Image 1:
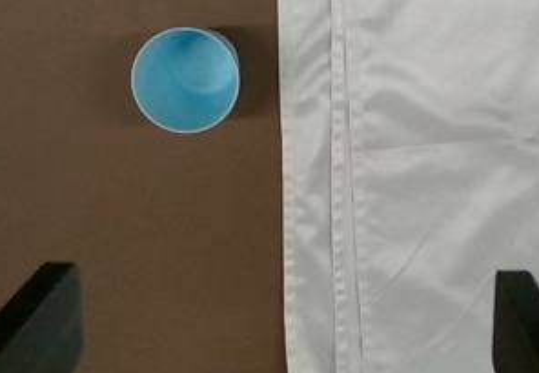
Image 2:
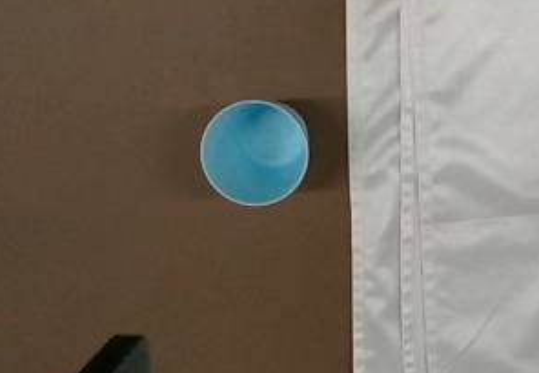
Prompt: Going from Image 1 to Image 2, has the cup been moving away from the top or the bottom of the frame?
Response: the top

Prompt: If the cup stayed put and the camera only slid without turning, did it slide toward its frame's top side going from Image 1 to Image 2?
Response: yes

